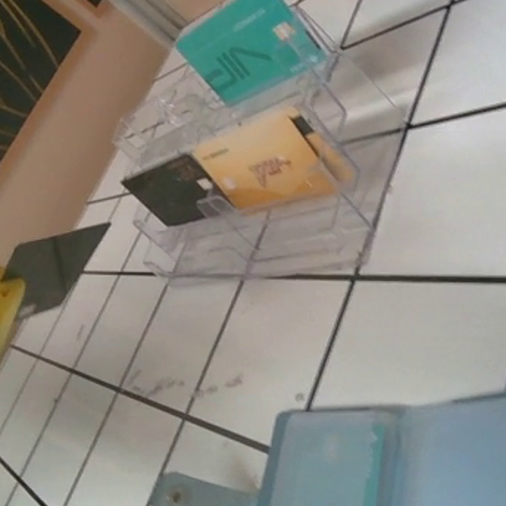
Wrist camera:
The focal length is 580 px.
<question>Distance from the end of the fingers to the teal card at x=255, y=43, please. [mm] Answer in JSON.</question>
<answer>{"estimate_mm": 274}</answer>
